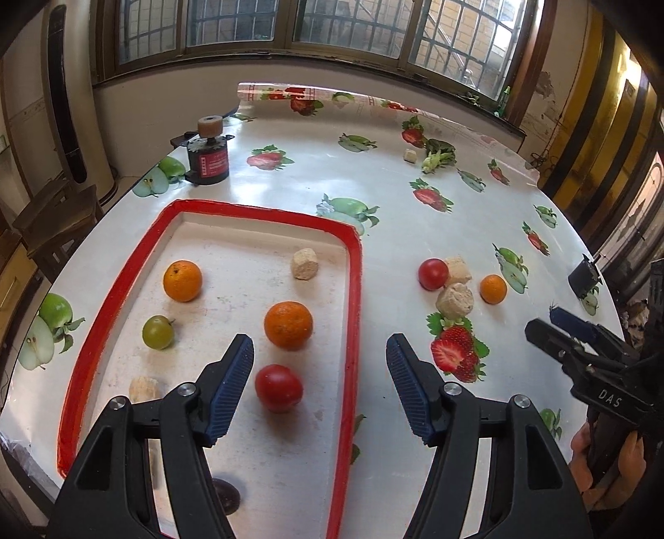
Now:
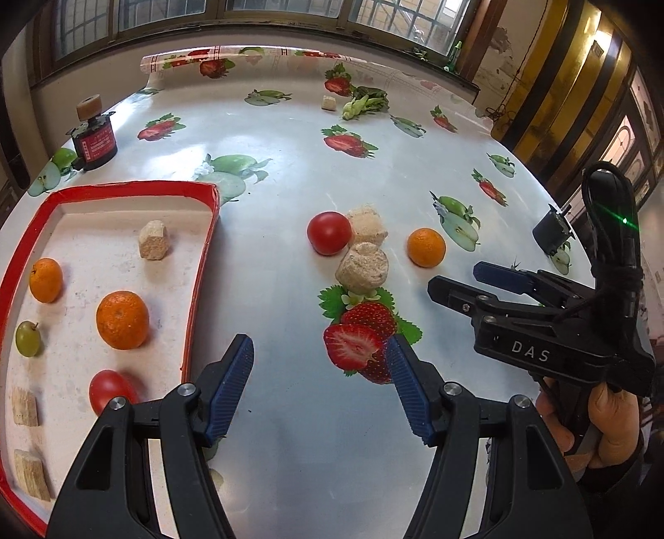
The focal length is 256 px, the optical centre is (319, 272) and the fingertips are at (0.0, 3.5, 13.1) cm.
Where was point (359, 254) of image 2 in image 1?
[456, 291]
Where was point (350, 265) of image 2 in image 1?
[452, 298]
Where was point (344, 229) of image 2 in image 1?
[444, 272]
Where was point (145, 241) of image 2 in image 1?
[303, 263]
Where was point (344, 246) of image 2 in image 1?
[443, 284]
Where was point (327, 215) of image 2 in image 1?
[433, 261]
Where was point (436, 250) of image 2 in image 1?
[501, 292]
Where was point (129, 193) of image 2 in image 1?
[269, 218]
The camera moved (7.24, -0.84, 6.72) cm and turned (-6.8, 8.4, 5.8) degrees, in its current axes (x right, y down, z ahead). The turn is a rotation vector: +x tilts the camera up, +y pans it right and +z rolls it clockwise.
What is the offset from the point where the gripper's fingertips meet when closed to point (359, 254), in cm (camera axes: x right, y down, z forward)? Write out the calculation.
Same point in image 1: (456, 291)
Lens distortion: too large to triangulate
Depth by eye ≈ 17.5 cm
Right of the camera = (x − centre x) × depth / focal length = (359 − 319) × 17.5 / 256 = 2.7 cm
Down from the camera = (y − centre y) × depth / focal length = (254 − 272) × 17.5 / 256 = -1.2 cm
From the fingertips = (right, down, depth) − fingertips = (2.7, -1.2, 17.5) − (0.0, 3.5, 13.1) = (2.7, -4.7, 4.4) cm
Between the fingers? no
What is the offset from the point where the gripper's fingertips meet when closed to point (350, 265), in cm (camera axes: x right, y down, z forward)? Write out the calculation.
Same point in image 1: (452, 298)
Lens distortion: too large to triangulate
Depth by eye ≈ 16.8 cm
Right of the camera = (x − centre x) × depth / focal length = (350 − 319) × 16.8 / 256 = 2.0 cm
Down from the camera = (y − centre y) × depth / focal length = (265 − 272) × 16.8 / 256 = -0.5 cm
From the fingertips = (right, down, depth) − fingertips = (2.0, -0.5, 16.8) − (0.0, 3.5, 13.1) = (2.0, -4.0, 3.7) cm
Between the fingers? no
